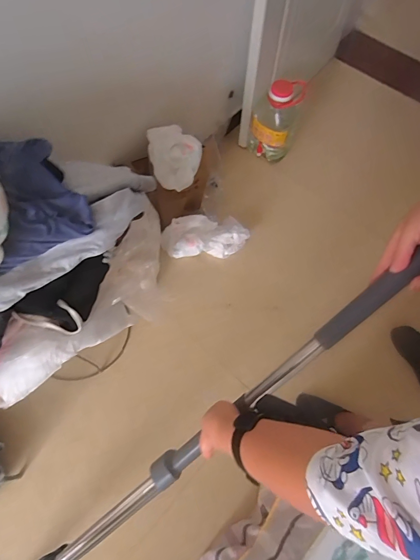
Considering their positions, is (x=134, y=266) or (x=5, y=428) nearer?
(x=134, y=266)

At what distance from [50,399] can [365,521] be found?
1.062 meters

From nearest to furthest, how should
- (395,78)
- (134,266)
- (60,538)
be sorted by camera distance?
(134,266) → (60,538) → (395,78)

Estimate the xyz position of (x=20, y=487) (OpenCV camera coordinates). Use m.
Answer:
(-0.559, 0.610, 1.013)

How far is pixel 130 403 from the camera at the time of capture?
3.633 ft

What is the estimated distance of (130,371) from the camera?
3.718 feet

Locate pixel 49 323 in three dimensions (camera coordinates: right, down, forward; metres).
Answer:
(-0.331, 0.090, 0.709)

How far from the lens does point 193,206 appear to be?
1.321 m

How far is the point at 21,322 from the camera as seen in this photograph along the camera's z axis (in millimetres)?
691

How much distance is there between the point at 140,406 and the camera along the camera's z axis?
1106mm

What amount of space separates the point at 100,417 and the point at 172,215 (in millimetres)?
720

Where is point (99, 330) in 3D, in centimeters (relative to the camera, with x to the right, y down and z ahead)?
(-24.6, 11.2, 76.9)

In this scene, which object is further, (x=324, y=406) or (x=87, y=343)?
(x=324, y=406)

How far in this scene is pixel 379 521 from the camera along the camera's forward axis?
0.219 metres

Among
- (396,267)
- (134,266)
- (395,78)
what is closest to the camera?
(396,267)

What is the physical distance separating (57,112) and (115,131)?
196 mm

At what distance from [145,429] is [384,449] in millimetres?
979

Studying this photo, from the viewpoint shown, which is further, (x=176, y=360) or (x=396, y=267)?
(x=176, y=360)

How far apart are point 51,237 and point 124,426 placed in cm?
71.6

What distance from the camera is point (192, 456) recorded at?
588mm

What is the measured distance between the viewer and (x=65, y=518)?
982 millimetres

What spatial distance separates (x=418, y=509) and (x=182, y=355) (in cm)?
99.7

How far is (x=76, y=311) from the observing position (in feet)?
2.293
